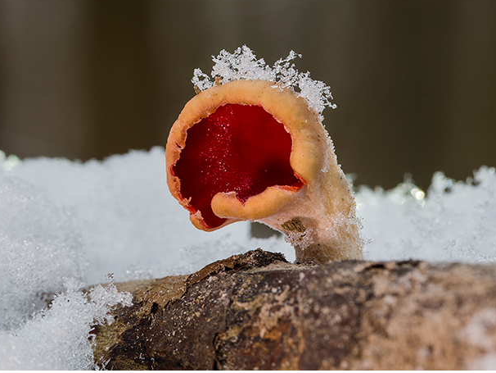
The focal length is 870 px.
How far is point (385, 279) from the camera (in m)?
0.089
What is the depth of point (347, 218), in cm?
11.0
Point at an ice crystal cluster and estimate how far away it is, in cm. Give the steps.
Pixel: (265, 71)
Edge pixels: (195, 70), (329, 89)
Size in the image = √((329 − 195)² + (89 − 70)²) = 135 px
True size ≈ 1.7 cm
Distance = focal length × true size / size in the image = 870 × 1.7 / 135 = 11.0 cm
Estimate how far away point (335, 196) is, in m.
0.108
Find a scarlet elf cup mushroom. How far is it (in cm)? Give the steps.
Pixel: (263, 157)
Edge pixels: (196, 70), (346, 257)
Size in the image = √((346 − 196)² + (257 − 70)²) = 240 px
True size ≈ 3.0 cm
Distance = focal length × true size / size in the image = 870 × 3.0 / 240 = 10.9 cm
